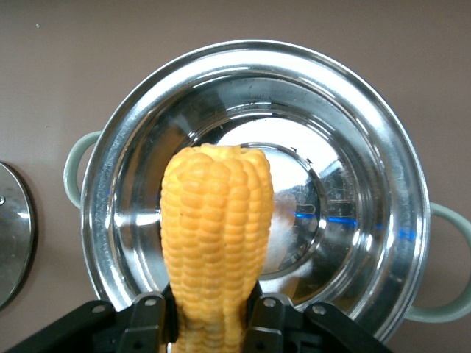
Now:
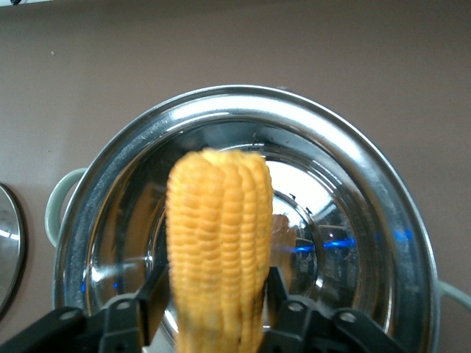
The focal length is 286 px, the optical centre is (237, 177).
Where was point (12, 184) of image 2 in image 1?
[14, 162]
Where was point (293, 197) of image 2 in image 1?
[294, 150]
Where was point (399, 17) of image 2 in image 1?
out of view
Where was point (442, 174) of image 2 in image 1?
[429, 122]
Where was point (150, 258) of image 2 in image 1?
hidden
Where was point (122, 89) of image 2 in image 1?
[116, 59]
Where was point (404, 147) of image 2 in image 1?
[394, 99]
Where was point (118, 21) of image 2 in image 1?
out of view
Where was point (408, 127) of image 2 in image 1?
[398, 80]
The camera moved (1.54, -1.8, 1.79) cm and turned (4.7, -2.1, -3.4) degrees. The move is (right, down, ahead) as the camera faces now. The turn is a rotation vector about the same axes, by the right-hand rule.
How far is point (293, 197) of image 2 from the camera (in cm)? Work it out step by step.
In image 1: (294, 150)
Lens distortion: small
Without the rotation = (294, 150) rotated by (-4.7, 2.1, 3.4) degrees = (306, 177)
Shift in y = 177 - 197 = -20 px
Pixels from centre = 177 - 177 = 0 px
Depth = (focal length · move down - pixels from centre · move ahead) / shift = (286 · (-1.8) - 0 · 1.79) / (-20) = (-514.8 - 0) / (-20) = -514.8 / (-20) = 25.7 cm
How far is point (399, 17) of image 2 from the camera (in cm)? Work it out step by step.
In image 1: out of view, so can't triangulate
Depth ≈ 31.0 cm
